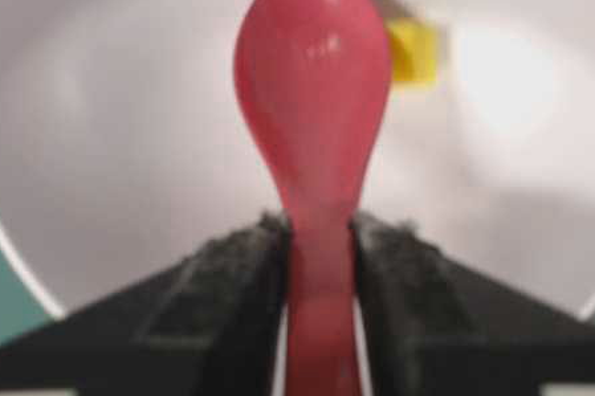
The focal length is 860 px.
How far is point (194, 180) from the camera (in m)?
0.237
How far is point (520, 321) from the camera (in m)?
0.092
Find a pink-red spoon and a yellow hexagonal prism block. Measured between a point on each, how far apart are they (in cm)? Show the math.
Pink-red spoon: at (316, 94), depth ≈ 17.9 cm
Yellow hexagonal prism block: at (416, 52), depth ≈ 22.7 cm
Gap in the image plane ≈ 3.1 cm
Depth gap = 22.7 - 17.9 = 4.8 cm
Total distance = sqrt(gap in the image plane^2 + depth gap^2) = sqrt(3.1^2 + 4.8^2) = 5.7 cm
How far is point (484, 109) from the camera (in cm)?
22.7
